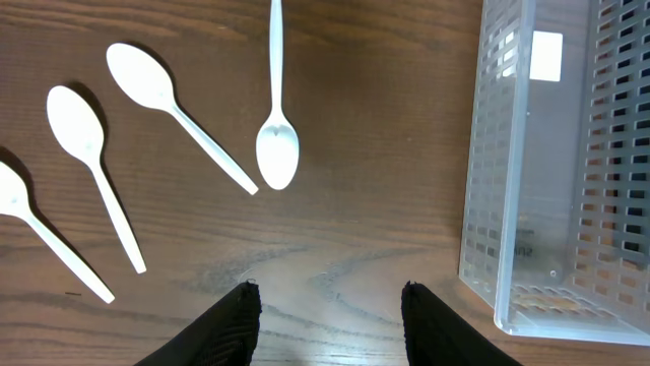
**To aim at the spoon near <140, 76>, where should the TCP go, across and up or down? Give it in meters.**
left 0.161 and up 0.031

**How far must the arm move sideways so the gripper is aligned with the white basket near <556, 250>? Give it in meters.**
right 0.215

**I need the approach-axis distance from the fingertips to the spoon near <140, 76>. Give it in meters. Digits only.**
0.223

**How far to go forward till I'm level with the white basket? Give it in meters. Digits only.**
0.178

